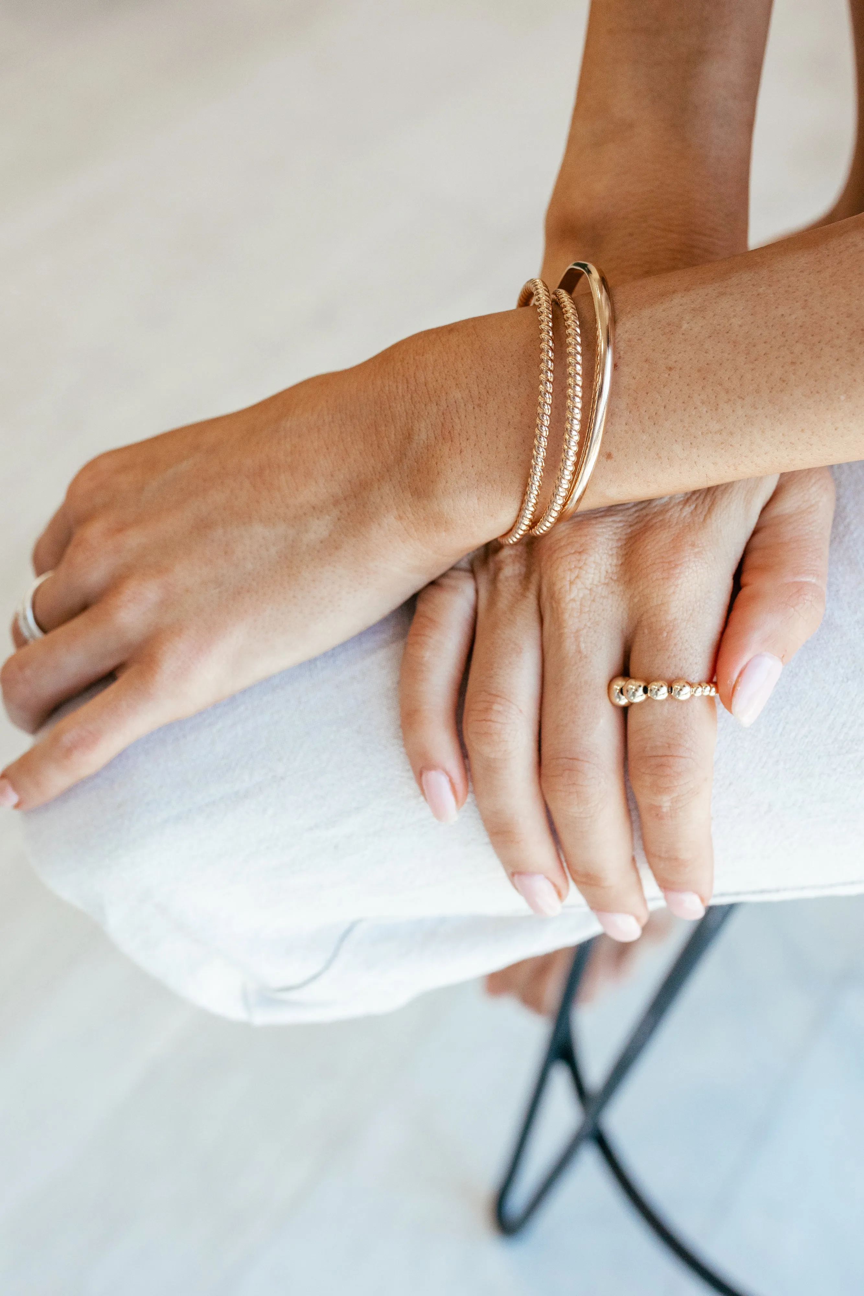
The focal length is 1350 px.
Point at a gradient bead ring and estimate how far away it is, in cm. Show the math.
Position in the image: (656, 691)
Edge pixels: (609, 691), (715, 690)
Span in the image = sqrt((715 - 609)^2 + (691 - 690)^2) = 106 px
Actual span ≈ 2.2 cm
Distance from the camera = focal length * actual span / span in the image = 1350 * 2.2 / 106 = 28.0 cm
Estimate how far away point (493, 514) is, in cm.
29.1
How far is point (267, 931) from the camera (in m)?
0.325
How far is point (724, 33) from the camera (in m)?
0.352
